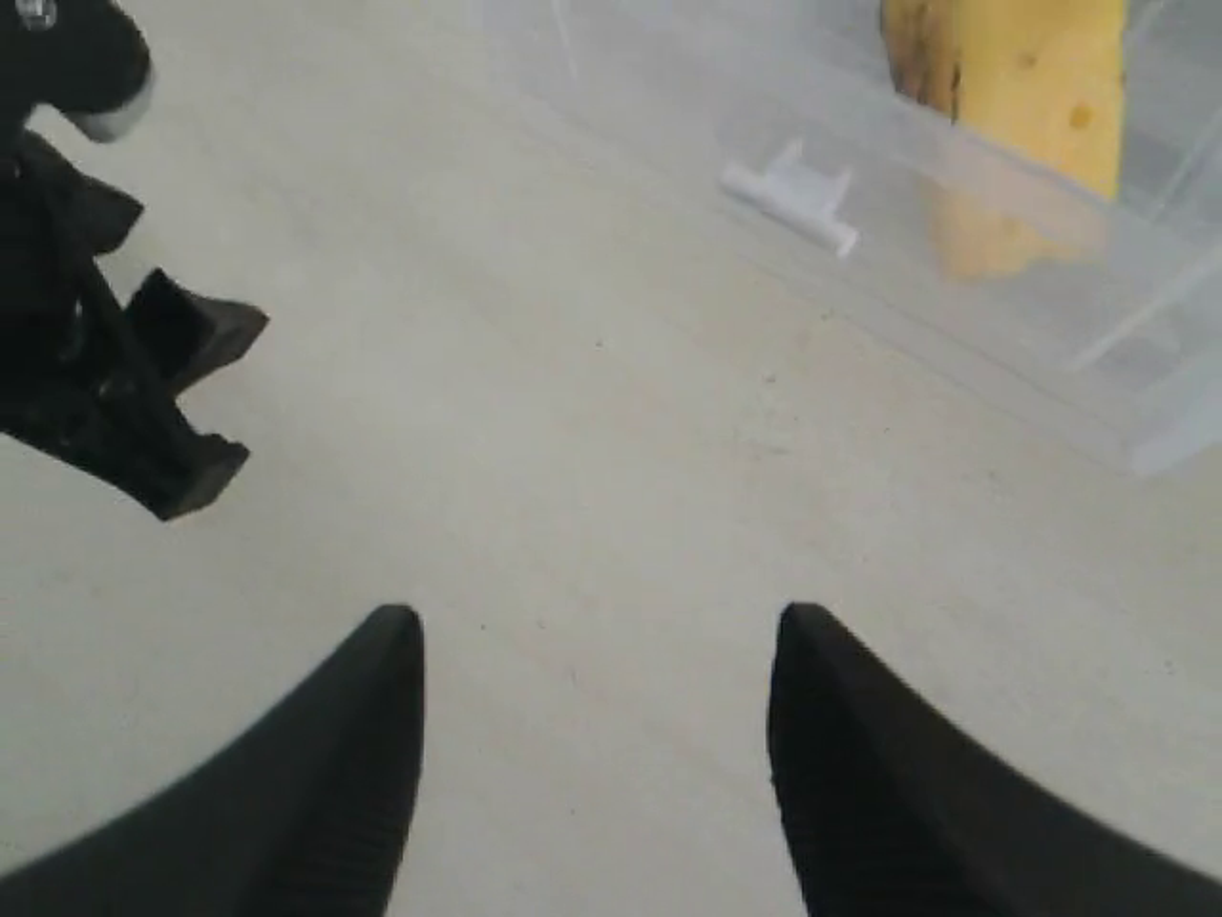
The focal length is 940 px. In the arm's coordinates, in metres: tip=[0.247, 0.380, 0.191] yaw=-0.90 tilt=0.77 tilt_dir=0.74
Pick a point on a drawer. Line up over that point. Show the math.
Drawer: pixel (993, 325)
Where the gripper would land: (629, 769)
Offset right in the picture ≈ 0.142 m
Offset up in the picture ≈ 0.167 m
Picture right, in the arm's axes = (cos(yaw), sin(yaw)) = (cos(-0.90), sin(-0.90)) = (0.622, -0.783)
Picture up, in the arm's axes = (-sin(yaw), cos(yaw)) = (0.783, 0.622)
Move = offset right * picture right + offset up * picture up = 0.142 * (0.622, -0.783) + 0.167 * (0.783, 0.622) = (0.219, -0.007) m
New position = tip + move = (0.247, 0.380) + (0.219, -0.007) = (0.466, 0.373) m
Distance to move = sqrt(0.219^2 + (-0.007)^2) = 0.219 m
Already lined up (within 0.02 m)? 0.219 >= 0.02, so no
